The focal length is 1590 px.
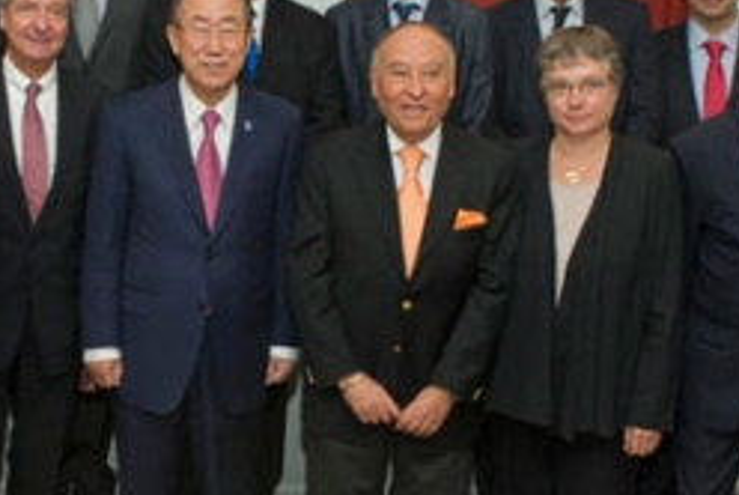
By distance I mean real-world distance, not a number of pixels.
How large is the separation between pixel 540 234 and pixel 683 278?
1.16 feet

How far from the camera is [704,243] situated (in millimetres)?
3793

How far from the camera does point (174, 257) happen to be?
3559 mm

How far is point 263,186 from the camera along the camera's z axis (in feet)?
11.9

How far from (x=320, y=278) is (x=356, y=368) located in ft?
0.70

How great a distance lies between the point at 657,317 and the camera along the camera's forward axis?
373cm

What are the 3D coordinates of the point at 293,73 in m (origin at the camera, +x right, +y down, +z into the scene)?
(-0.20, -0.45, 4.15)

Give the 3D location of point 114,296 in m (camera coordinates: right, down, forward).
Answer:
(-0.58, 0.11, 3.59)

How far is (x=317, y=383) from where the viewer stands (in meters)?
3.62

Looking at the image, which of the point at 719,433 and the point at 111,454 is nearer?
the point at 719,433

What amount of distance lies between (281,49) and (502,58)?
0.67 meters

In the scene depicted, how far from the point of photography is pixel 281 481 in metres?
4.50

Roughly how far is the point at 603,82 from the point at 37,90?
1286mm

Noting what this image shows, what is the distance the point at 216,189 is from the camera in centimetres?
361

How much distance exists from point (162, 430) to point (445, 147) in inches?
36.0

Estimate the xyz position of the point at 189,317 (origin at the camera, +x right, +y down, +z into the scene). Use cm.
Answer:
(-40, 16, 357)

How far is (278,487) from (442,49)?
1.51 m

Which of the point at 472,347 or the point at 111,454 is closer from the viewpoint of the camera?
the point at 472,347

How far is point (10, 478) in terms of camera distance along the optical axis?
12.5ft

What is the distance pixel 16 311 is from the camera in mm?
3625

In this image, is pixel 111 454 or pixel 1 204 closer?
pixel 1 204
